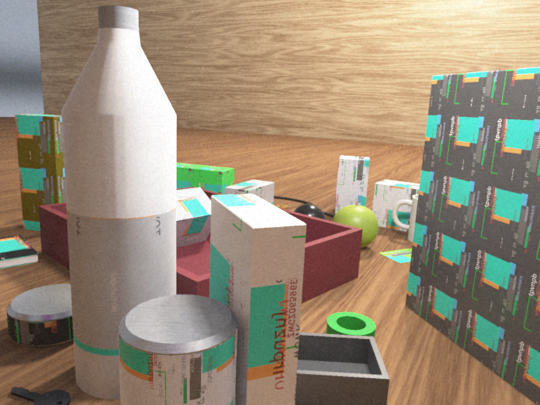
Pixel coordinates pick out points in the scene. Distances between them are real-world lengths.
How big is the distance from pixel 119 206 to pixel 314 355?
234 mm

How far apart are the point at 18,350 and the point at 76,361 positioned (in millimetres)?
95

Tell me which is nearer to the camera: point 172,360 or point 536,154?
point 172,360

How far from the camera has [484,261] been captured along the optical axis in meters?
0.44

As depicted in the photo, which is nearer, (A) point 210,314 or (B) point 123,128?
(A) point 210,314

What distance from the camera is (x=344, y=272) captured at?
0.62 metres

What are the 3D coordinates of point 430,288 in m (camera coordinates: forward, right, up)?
(0.517, 0.189, -0.101)

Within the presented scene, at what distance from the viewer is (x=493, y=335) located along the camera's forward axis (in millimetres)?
428

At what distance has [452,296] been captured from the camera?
48.2 cm

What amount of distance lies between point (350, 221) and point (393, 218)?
16.4 centimetres

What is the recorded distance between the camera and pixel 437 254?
50.4 centimetres

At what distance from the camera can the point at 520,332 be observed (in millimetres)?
397

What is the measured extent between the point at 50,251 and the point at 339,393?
1.669ft

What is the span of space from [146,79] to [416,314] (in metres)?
0.42

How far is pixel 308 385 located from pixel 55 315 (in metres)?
0.26

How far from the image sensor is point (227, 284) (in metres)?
0.31

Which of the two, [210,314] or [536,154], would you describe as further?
[536,154]

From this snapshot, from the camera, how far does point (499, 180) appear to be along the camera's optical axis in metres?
0.42

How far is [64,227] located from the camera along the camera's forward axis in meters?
0.63

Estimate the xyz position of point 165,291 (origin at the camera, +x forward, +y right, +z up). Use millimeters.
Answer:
(372, -88, -76)

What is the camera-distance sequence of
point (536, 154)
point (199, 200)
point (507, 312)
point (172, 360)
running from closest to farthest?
point (172, 360) < point (536, 154) < point (507, 312) < point (199, 200)

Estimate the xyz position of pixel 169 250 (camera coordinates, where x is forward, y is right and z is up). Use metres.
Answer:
(0.370, -0.084, -0.040)

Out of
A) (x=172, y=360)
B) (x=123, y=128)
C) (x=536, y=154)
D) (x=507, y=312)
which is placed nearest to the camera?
(x=172, y=360)
